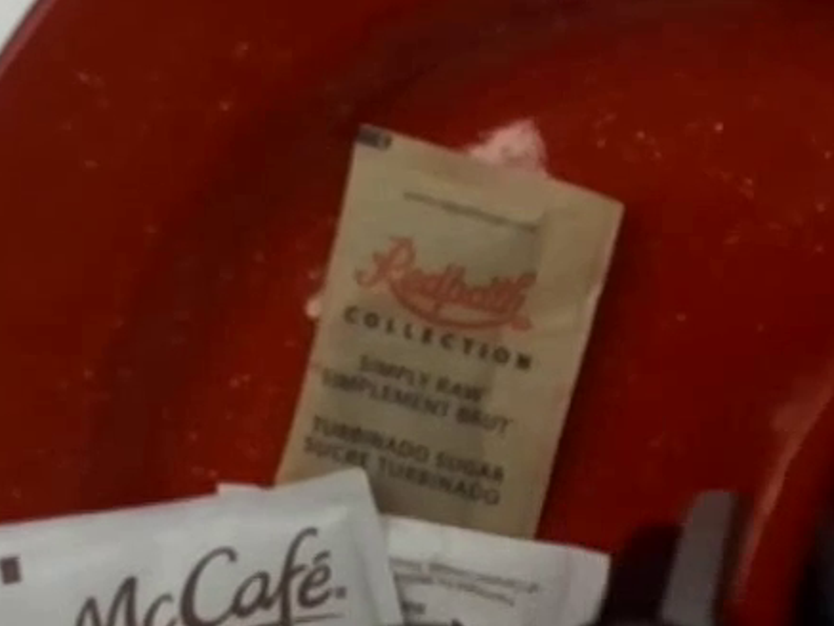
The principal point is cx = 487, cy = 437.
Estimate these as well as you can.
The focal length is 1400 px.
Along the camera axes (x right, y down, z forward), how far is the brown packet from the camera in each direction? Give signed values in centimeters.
(-0.3, -1.5, 22.0)
